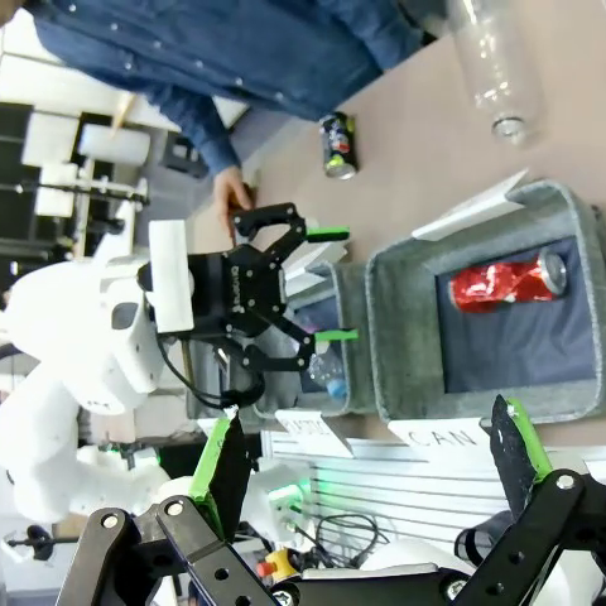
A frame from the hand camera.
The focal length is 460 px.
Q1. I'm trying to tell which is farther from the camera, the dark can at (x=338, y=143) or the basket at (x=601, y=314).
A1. The dark can, it's more distant.

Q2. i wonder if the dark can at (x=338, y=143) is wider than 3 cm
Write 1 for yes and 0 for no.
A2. 1

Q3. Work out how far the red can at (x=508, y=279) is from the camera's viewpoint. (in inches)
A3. Roughly 19.0 in.

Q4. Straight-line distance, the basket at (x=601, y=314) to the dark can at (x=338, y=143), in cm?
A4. approx 53.2 cm

